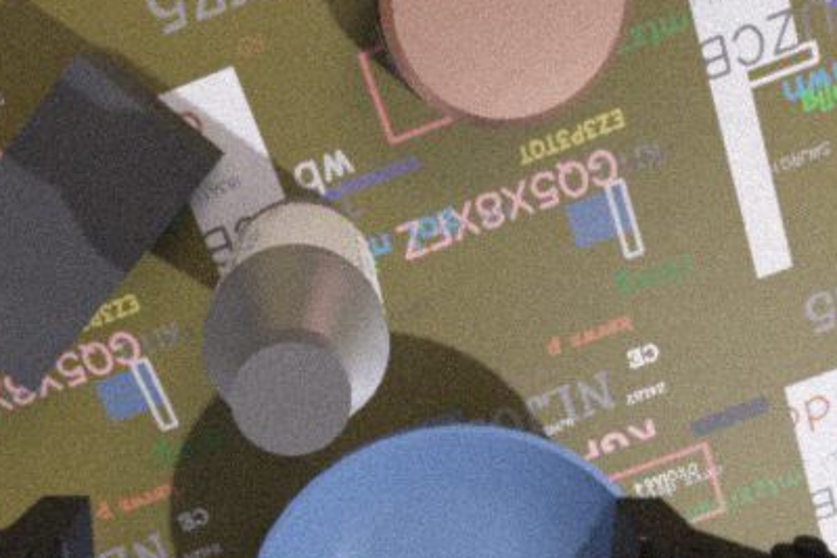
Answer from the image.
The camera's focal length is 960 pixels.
Question: How far ahead of the fingertips, along the approach axis, is the bowl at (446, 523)? Report lengths in cm. A rough figure will do. Spell it out.
Answer: Twenty-three centimetres.

Question: Give me the side offset to the block, measured from the fingertips. Report lengths in cm. A rough figure will do. Spell it out.
Answer: Left: ten centimetres.

Question: Need the left-right offset of the bowl wrt the fingertips. Report lengths in cm. A rough figure will do. Spell it out.
Answer: Right: four centimetres.

Question: left/right distance from the fingertips to the spot at (241, 122)
Report lengths in cm. A rough figure will do. Spell it out.
Answer: Left: four centimetres.

